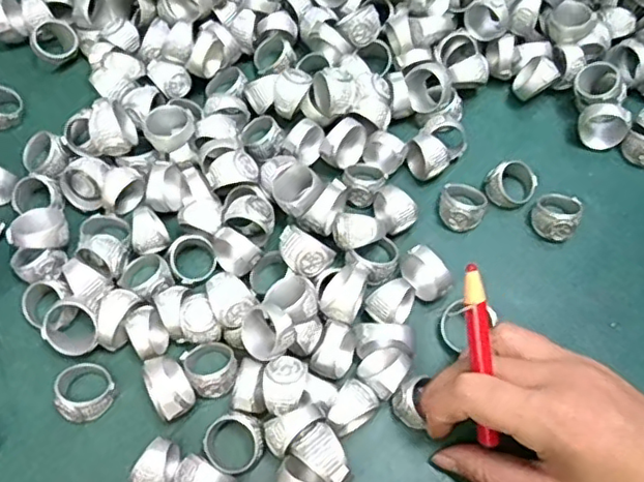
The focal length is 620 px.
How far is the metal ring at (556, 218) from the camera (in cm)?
32.7
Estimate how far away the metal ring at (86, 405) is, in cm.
28.9
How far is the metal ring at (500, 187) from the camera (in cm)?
33.5
